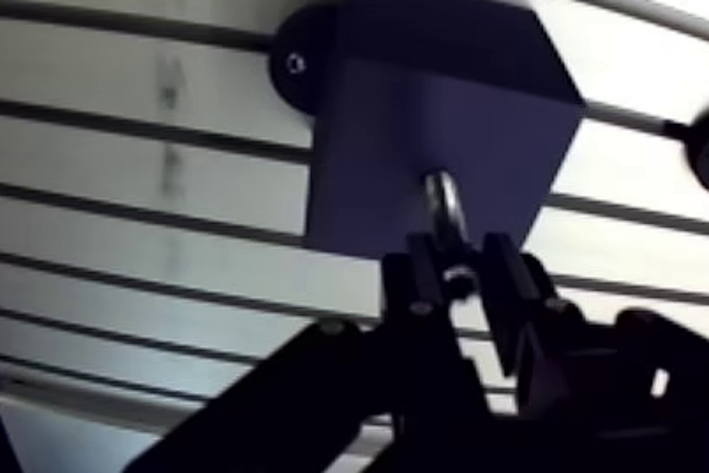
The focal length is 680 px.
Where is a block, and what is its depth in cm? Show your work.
Position in the image: (432, 105)
Opposite edges: (315, 105), (564, 159)
Apparent size = √((564 - 315)² + (159 - 105)²) = 255 px
Actual size ≈ 7.8 cm
Depth = focal length · actual size / apparent size = 680 · 7.8 / 255 = 20.8 cm
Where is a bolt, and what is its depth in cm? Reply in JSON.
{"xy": [445, 202], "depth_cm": 19.5}
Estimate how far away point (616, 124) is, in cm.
27.8
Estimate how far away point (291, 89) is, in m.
0.254
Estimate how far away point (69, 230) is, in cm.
32.5
